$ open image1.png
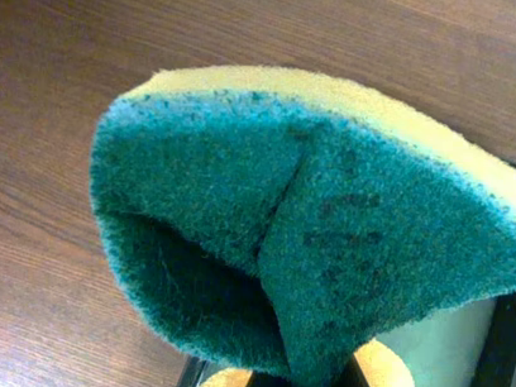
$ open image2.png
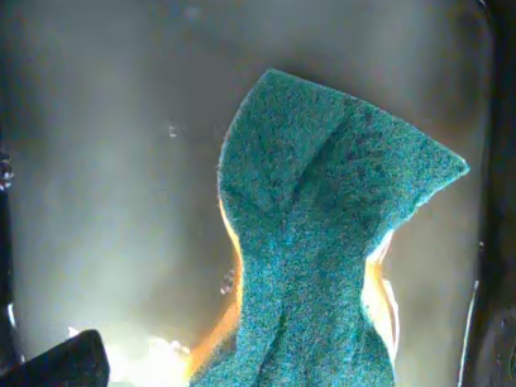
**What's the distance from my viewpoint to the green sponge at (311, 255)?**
approximately 0.126 m

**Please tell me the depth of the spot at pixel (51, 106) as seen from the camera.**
approximately 0.156 m

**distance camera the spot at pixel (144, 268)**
approximately 0.163 m

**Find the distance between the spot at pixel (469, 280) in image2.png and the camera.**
approximately 0.149 m

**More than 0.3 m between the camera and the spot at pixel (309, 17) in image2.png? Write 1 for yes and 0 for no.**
0

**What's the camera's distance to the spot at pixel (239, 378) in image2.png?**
approximately 0.133 m

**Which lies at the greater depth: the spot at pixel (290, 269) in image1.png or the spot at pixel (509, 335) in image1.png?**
the spot at pixel (509, 335) in image1.png

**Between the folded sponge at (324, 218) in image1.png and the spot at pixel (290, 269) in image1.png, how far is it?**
approximately 0.012 m

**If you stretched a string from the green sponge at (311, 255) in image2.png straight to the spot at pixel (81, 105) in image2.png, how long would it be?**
approximately 0.097 m

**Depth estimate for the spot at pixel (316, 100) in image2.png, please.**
approximately 0.120 m

